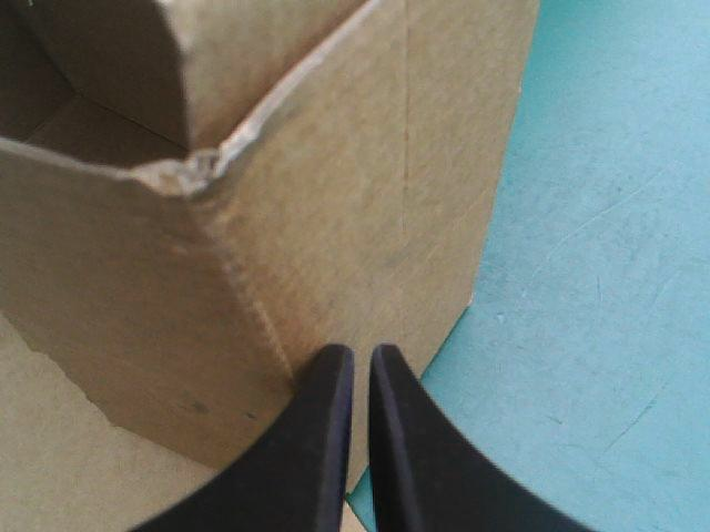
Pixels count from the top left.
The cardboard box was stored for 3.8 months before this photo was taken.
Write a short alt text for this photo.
Gripper beside an open cardboard box
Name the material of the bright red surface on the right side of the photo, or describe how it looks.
The surface on the right is not red; it is blue-green with thin scratch-like lines.
Which one is deeper in the image, the box wall at pixel x=334, y=222 or the spot at pixel x=607, y=49?
spot at pixel x=607, y=49
Could you estimate how far the spot at pixel x=519, y=224 is from the camera? (in cm) Leave out the unit.
27.4
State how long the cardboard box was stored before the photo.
The cardboard box was stored for 3.8 months.
camera to the spot at pixel x=563, y=391 distance pls
(in cm) Leave out the unit.
23.6
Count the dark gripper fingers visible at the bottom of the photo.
There are two dark gripper fingers.
